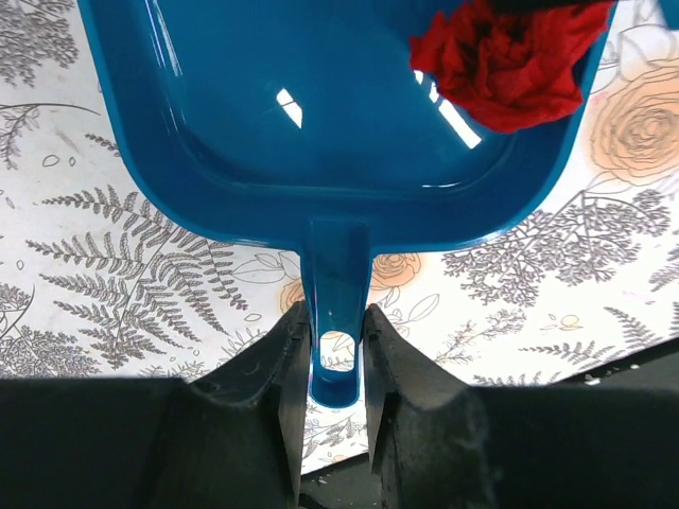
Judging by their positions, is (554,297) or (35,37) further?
(554,297)

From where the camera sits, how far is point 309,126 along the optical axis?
124 mm

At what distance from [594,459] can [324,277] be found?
9.7 cm

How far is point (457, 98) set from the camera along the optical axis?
9.5 centimetres

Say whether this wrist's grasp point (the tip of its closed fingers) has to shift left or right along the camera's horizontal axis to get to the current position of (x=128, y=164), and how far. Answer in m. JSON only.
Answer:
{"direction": "left", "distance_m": 0.053}

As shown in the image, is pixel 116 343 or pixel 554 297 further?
pixel 116 343

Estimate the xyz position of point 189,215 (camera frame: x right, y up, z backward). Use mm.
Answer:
(-42, 12, -115)

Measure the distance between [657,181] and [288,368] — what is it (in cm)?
15.1

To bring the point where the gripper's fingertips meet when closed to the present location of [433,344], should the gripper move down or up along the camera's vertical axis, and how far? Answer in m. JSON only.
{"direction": "down", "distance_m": 0.024}

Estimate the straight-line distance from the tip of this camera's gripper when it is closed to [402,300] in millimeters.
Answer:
53

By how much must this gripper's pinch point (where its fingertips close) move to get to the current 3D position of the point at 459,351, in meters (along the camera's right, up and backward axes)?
(0.062, -0.028, -0.060)

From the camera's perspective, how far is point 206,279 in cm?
19.6

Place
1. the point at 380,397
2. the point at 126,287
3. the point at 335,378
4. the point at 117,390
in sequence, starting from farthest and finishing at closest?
the point at 126,287
the point at 335,378
the point at 380,397
the point at 117,390

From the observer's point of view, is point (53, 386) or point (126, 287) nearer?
point (53, 386)

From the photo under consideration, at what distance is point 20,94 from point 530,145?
17.6 centimetres

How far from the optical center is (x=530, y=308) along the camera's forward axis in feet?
0.620

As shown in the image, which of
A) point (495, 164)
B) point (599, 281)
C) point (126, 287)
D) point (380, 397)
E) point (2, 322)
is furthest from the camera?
point (2, 322)

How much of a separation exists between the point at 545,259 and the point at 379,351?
0.363 feet

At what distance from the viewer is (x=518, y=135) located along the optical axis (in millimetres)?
116

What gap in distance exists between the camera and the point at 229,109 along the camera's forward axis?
123 mm

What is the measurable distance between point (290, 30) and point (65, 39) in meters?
0.084

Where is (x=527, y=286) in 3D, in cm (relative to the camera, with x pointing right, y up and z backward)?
(8.3, -1.3, -18.2)

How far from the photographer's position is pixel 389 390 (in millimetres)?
72

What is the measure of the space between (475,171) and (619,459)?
10.5cm

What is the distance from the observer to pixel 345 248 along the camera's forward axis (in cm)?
12.1

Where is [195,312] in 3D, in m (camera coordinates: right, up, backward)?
(-0.073, -0.027, -0.209)

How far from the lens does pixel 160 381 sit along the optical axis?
0.117 feet
